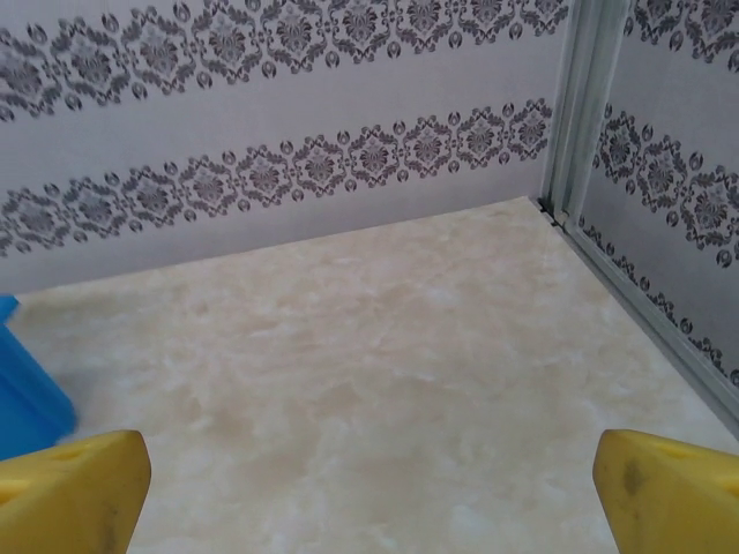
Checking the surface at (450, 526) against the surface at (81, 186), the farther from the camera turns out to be the surface at (81, 186).
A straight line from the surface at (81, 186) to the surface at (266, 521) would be 37.5 cm long.
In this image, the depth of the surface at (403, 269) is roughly 45.5 cm.
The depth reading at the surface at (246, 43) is 40.2 cm.
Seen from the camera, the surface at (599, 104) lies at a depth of 46.2 cm.
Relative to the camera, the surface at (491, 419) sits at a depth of 32.2 cm.
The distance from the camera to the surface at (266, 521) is 28.5 cm.
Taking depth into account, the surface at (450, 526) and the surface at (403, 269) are 24.4 cm apart.
